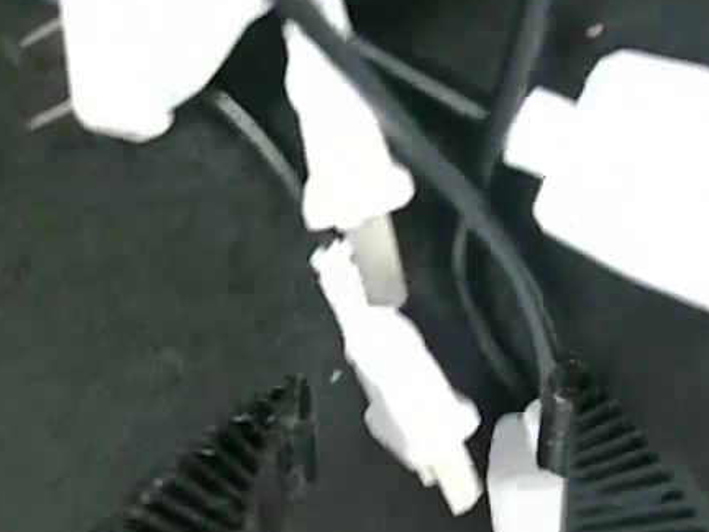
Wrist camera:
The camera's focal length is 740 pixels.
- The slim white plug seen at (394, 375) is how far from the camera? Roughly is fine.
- 12 cm
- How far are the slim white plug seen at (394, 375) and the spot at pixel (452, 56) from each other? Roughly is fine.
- 5 cm
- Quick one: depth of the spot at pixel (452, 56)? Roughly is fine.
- 11 cm
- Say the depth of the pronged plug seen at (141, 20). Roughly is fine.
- 10 cm
